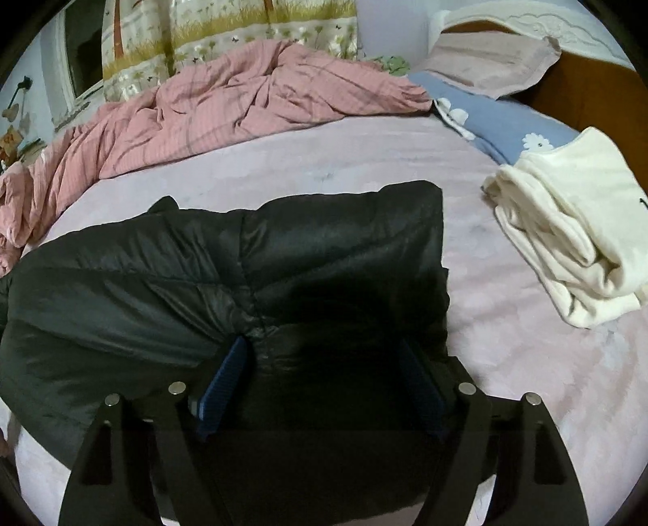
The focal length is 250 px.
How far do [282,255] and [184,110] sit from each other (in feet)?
1.967

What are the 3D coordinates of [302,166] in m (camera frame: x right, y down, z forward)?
(-0.027, -0.140, 0.304)

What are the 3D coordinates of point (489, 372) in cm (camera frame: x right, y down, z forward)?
(10.3, 6.2, 12.1)

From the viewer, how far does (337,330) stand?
119 mm

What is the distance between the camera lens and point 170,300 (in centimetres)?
12.5

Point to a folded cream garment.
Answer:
[576,235]

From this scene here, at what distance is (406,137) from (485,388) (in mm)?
386

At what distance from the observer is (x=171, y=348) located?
12.3 centimetres

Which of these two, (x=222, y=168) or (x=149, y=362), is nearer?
(x=149, y=362)

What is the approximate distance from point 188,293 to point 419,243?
0.127m

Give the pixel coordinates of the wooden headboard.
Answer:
[596,90]

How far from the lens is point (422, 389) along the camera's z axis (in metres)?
0.080

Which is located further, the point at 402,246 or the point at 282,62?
the point at 282,62

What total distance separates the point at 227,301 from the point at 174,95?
0.655m

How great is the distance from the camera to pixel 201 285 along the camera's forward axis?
130 mm

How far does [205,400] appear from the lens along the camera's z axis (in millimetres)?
66

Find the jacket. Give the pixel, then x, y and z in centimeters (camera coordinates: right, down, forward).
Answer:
(316,251), at (-0.3, -1.0, 11.3)

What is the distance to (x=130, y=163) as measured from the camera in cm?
37.5

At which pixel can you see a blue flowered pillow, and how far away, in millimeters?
(499, 118), 314 millimeters

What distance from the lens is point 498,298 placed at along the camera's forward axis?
157 mm
